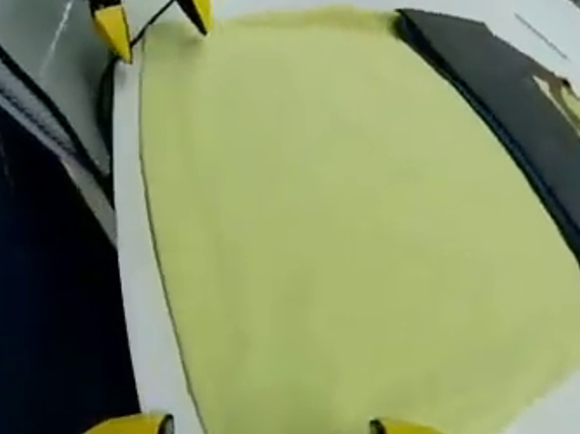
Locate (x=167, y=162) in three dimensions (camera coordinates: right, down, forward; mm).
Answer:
(-67, -31, 194)

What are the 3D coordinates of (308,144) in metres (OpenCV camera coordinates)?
(0.011, -0.041, 0.209)

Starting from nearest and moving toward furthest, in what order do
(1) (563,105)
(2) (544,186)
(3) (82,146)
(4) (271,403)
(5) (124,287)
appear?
(4) (271,403)
(5) (124,287)
(3) (82,146)
(2) (544,186)
(1) (563,105)

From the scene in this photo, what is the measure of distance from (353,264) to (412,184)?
6.5 centimetres

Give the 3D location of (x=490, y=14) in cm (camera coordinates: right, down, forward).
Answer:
(29.0, -29.4, 41.3)

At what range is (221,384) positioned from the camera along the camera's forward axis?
0.131 m

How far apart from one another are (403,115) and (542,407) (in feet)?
0.643

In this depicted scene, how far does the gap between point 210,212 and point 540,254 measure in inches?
7.49

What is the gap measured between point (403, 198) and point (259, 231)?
80 mm

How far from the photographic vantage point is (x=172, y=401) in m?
0.125

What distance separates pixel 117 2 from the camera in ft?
0.704

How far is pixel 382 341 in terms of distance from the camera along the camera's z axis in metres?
0.147

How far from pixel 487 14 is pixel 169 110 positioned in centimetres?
46.1

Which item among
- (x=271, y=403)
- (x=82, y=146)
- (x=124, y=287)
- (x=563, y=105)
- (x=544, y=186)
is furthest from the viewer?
(x=563, y=105)

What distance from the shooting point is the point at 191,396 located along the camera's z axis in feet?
0.418

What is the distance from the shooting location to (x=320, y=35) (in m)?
0.290

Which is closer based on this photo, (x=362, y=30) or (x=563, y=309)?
(x=563, y=309)

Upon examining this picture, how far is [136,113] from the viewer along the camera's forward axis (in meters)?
0.216

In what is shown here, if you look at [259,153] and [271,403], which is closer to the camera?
[271,403]

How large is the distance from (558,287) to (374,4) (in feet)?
1.099

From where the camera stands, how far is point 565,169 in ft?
0.738

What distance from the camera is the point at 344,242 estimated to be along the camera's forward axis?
0.174 m

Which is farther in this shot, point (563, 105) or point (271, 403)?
point (563, 105)
